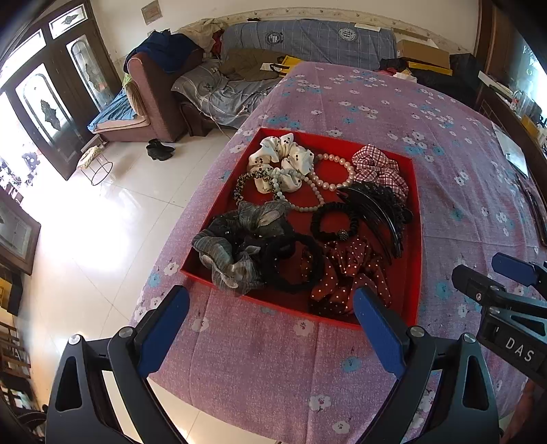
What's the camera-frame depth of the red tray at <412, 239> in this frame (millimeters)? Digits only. 204
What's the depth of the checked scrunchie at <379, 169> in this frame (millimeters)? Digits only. 247
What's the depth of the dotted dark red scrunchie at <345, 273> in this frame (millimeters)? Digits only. 179
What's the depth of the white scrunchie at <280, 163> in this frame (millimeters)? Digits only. 279
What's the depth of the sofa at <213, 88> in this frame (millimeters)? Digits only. 1264
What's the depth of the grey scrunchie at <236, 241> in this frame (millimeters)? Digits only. 195
